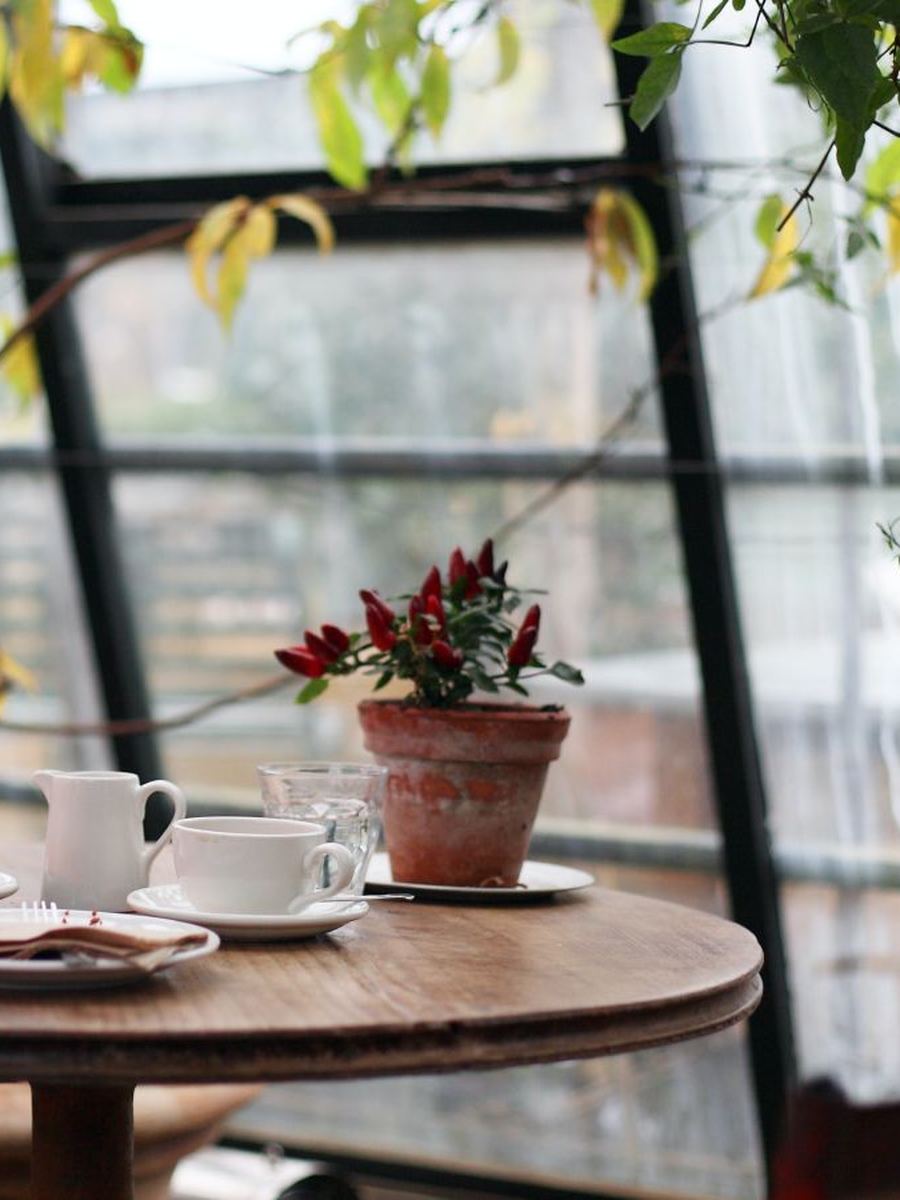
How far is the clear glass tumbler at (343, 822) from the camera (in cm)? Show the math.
Endpoints: (353, 762), (354, 895)
Real size ≈ 10.1 cm
Size in the image = √((354 - 353)² + (895 - 762)²) = 133 px
Focal length ≈ 1990 px
Depth = focal length × real size / size in the image = 1990 × 10.1 / 133 = 151.1 cm
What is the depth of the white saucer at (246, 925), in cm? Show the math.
Endpoints: (127, 902), (364, 918)
Real size ≈ 16.9 cm
Size in the image = √((364 - 127)² + (918 - 902)²) = 238 px
Depth = focal length × real size / size in the image = 1990 × 16.9 / 238 = 141.3 cm
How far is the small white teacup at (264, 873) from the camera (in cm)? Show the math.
Endpoints: (173, 861), (358, 861)
Real size ≈ 13.3 cm
Size in the image = 358 - 173 = 185 px
Depth = focal length × real size / size in the image = 1990 × 13.3 / 185 = 143.1 cm
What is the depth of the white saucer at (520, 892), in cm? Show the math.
Endpoints: (366, 876), (593, 885)
Real size ≈ 19.1 cm
Size in the image = √((593 - 366)² + (885 - 876)²) = 227 px
Depth = focal length × real size / size in the image = 1990 × 19.1 / 227 = 167.4 cm
